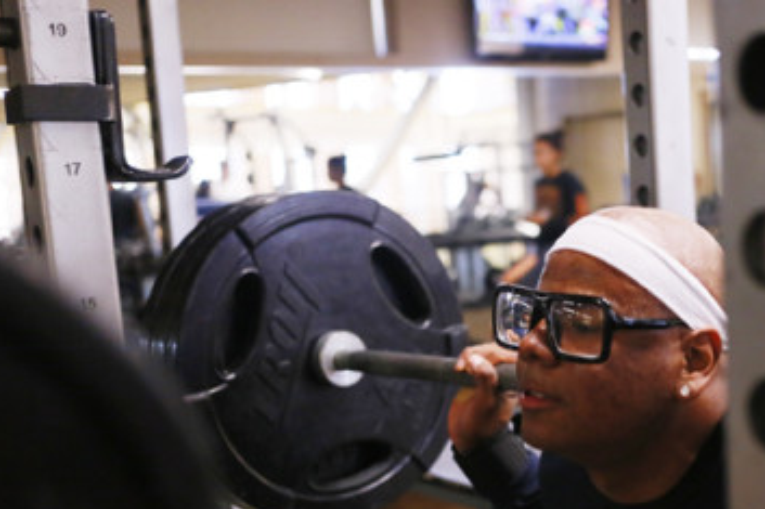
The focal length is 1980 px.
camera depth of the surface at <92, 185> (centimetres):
244.1
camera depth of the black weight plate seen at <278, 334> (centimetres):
267.0
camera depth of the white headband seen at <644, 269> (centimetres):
214.6
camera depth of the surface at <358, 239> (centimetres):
274.9
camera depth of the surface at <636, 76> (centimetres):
255.0
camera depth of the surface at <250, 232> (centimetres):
261.1
